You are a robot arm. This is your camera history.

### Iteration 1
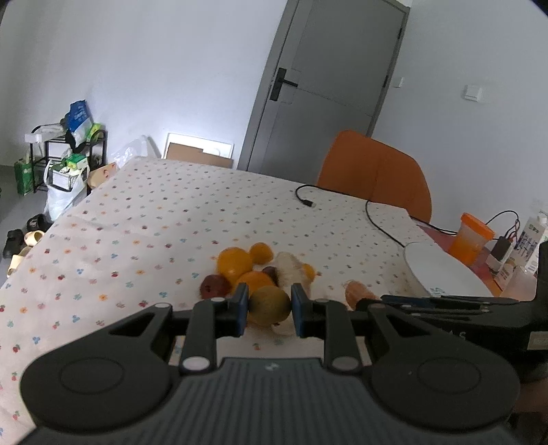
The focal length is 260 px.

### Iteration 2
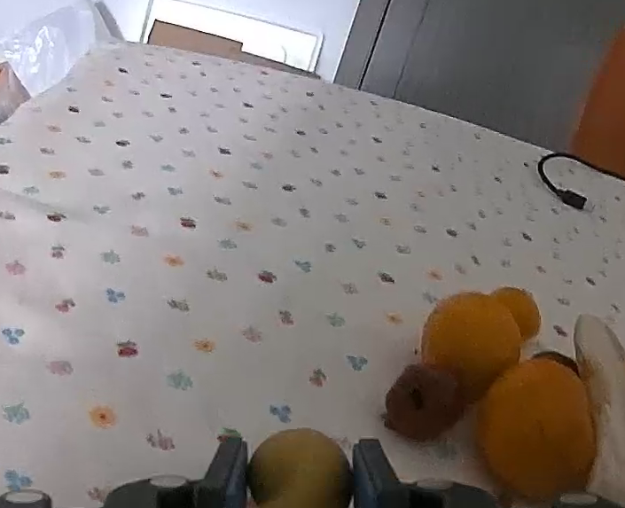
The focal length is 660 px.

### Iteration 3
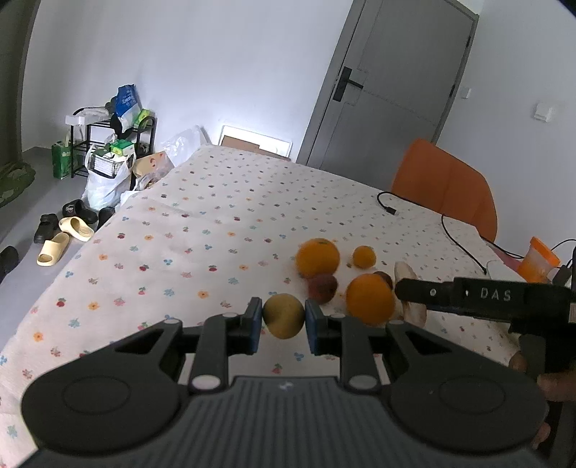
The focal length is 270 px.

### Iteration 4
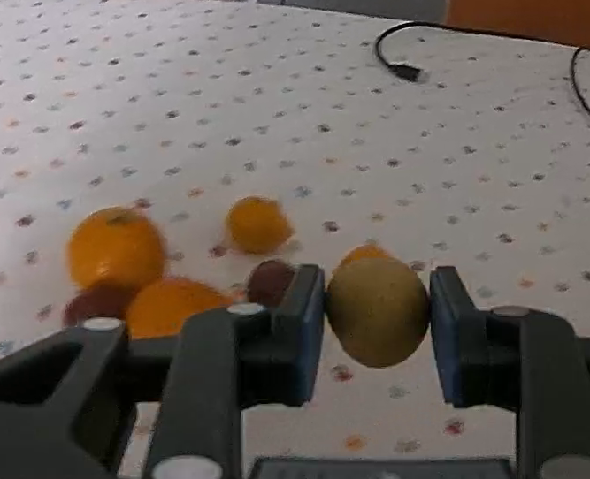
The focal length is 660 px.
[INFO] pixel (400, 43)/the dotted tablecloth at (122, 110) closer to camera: dotted tablecloth at (122, 110)
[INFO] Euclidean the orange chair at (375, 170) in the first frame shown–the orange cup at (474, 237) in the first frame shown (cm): 44.2
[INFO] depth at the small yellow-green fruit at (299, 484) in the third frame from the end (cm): 12.9
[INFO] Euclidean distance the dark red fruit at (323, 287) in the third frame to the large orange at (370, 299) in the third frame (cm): 3.9
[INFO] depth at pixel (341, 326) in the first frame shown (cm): 8.0
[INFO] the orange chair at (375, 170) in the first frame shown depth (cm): 82.3
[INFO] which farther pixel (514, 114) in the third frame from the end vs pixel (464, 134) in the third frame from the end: pixel (514, 114) in the third frame from the end
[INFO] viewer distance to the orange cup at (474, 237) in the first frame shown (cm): 45.7
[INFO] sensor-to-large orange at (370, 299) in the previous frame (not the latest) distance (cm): 19.5
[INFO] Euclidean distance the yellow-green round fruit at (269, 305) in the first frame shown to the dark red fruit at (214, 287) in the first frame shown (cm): 9.8
